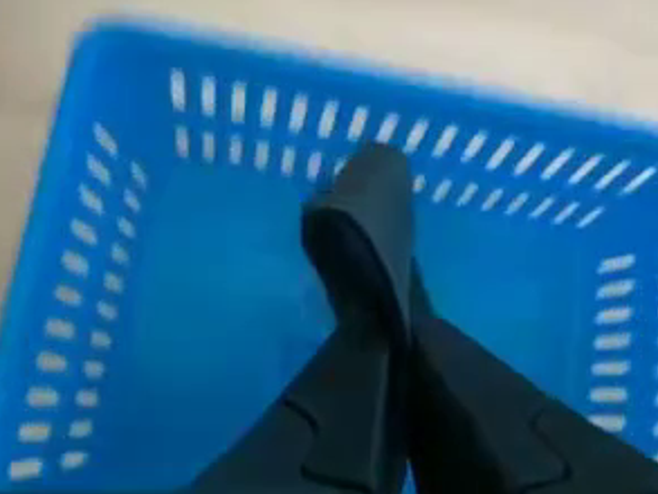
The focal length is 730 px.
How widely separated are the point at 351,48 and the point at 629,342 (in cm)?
11.5

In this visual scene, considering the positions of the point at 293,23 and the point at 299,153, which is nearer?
the point at 299,153

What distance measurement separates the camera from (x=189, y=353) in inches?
7.57

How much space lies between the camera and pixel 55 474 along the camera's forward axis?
0.161 metres

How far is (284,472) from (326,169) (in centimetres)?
13.8

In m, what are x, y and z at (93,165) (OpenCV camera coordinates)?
(-0.051, -0.018, 0.156)

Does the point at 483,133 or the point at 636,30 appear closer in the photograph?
the point at 483,133

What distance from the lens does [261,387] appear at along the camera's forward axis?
7.59 inches

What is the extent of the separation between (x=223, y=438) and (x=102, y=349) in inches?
1.52

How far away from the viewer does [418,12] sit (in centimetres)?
22.4

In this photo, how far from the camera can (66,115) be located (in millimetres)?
145

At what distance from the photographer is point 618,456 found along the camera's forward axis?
0.064 metres

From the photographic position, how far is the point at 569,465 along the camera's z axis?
0.206 ft

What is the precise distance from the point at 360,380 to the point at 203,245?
0.125 m

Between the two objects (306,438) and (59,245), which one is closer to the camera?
(306,438)

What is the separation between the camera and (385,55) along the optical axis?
220 mm

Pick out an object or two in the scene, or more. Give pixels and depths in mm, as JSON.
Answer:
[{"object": "blue basket", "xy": [158, 380], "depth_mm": 190}]

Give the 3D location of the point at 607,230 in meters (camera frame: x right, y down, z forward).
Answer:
(0.076, -0.005, 0.198)
